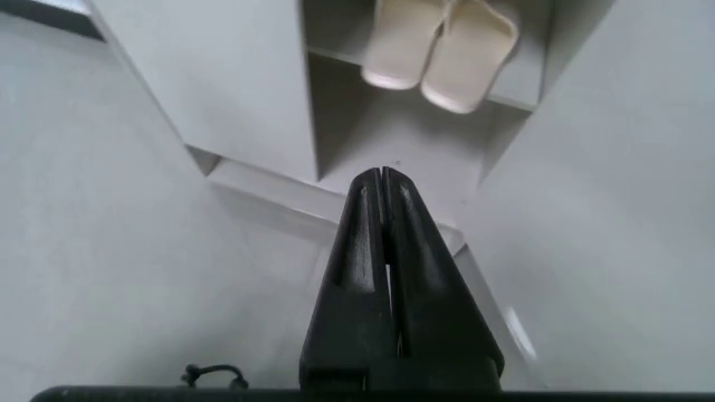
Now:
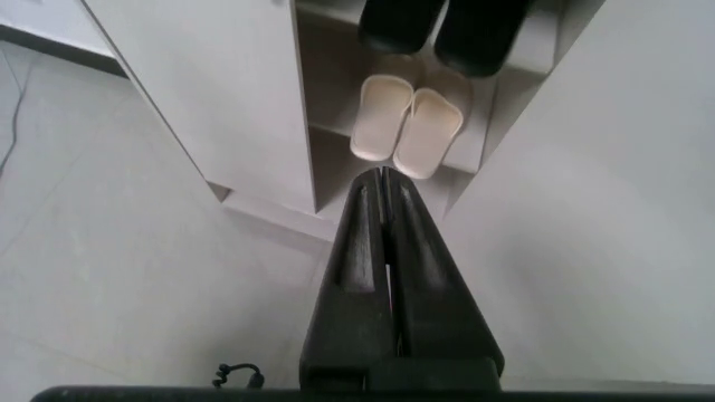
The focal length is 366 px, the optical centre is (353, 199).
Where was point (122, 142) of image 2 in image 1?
[99, 115]
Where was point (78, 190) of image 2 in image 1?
[45, 167]
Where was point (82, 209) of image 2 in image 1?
[47, 188]
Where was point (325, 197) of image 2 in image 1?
[329, 165]
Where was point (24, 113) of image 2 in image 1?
out of view
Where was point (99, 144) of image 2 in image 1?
[73, 118]
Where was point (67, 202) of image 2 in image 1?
[31, 181]
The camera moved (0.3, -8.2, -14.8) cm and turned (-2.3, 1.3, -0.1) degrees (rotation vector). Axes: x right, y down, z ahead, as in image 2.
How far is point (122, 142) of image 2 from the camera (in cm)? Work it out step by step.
Match in image 1: (99, 115)
Lens distortion: small
With the camera's turn undone = (99, 115) rotated by (2.3, -1.3, 0.1) degrees = (84, 97)
Parallax in y = 97 - 142 = -45 px
Pixels from centre = 97 - 199 = -102 px
Depth = (focal length · move down - pixels from centre · move ahead) / parallax = (366 · (-8.2) - (-102) · (-14.8)) / (-45) = (-3001.2 - 1509.6) / (-45) = -4510.8 / (-45) = 100.2 cm
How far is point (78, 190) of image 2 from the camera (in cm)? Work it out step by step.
Match in image 1: (45, 167)
Lens distortion: small
With the camera's turn undone = (45, 167) rotated by (2.3, -1.3, 0.1) degrees = (29, 151)
Parallax in x = 29 - 78 = -49 px
Pixels from centre = 29 - 353 = -324 px
Depth = (focal length · move right - pixels from centre · move ahead) / parallax = (366 · 0.3 - (-324) · (-14.8)) / (-49) = (109.8 - 4795.2) / (-49) = -4685.4 / (-49) = 95.6 cm
